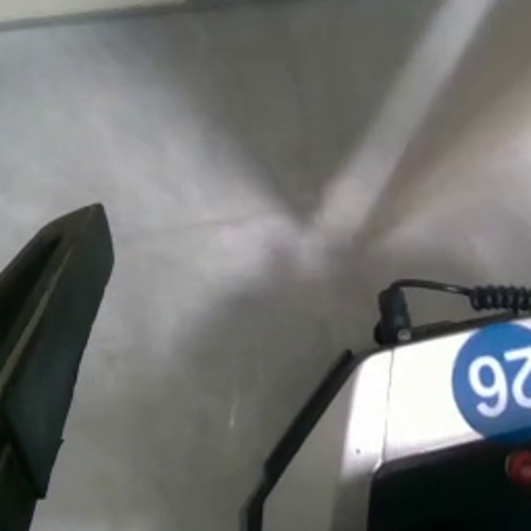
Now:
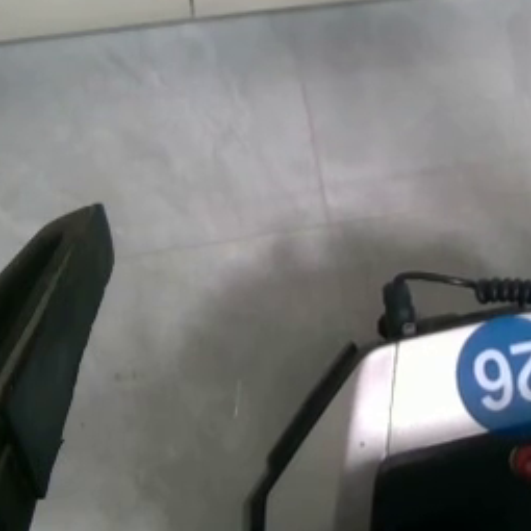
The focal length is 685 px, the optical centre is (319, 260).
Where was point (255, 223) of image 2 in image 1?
[247, 207]
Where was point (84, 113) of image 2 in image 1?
[78, 98]
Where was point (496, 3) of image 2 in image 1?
out of view
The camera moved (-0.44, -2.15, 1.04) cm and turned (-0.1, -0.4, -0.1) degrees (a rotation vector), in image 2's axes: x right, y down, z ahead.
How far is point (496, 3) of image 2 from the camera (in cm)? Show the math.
In image 1: out of view, so can't triangulate
Depth by eye ≈ 87.2 cm
